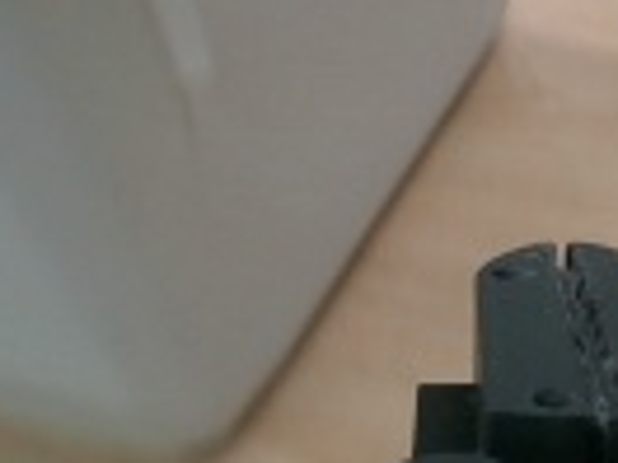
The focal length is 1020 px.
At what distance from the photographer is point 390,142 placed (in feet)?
0.70

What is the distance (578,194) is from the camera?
21.2cm

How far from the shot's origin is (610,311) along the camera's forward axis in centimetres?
8.9

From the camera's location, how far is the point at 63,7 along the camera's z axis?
12.8cm

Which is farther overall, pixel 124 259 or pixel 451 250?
pixel 451 250

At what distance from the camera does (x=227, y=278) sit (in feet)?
0.56

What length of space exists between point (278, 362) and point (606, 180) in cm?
8.1

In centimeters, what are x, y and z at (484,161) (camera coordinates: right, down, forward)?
(4.0, -1.6, 22.7)

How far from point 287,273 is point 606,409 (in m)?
0.11

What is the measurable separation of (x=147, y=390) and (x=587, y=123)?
0.390 ft

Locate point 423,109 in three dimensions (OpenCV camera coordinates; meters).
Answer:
(0.026, -0.027, 0.226)

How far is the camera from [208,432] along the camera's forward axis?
0.584 feet

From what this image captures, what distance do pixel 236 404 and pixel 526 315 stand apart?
0.10m

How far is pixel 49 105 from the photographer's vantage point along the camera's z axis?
0.429 feet

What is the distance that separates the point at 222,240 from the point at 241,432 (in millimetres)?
41

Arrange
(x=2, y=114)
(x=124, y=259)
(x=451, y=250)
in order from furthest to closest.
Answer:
(x=451, y=250)
(x=124, y=259)
(x=2, y=114)

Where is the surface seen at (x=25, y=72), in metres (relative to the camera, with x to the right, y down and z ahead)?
(-0.032, -0.018, 0.127)

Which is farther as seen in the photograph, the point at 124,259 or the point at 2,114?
the point at 124,259

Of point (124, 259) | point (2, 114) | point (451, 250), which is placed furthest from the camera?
point (451, 250)

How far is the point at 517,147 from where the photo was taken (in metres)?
0.23

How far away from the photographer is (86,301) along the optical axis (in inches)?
6.06

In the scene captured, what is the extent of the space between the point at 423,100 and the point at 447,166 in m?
0.02
